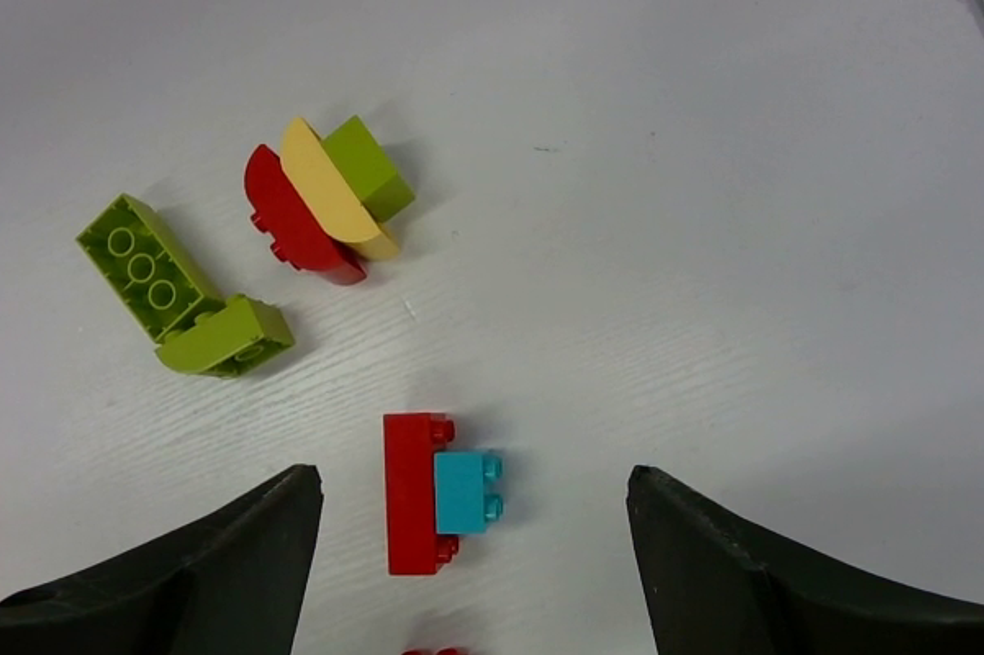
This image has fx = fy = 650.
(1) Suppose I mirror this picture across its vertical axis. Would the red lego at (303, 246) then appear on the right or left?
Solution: right
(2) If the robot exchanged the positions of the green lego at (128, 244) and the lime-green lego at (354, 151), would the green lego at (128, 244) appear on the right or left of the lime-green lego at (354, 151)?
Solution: right
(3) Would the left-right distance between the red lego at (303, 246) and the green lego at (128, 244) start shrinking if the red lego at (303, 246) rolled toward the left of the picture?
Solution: yes
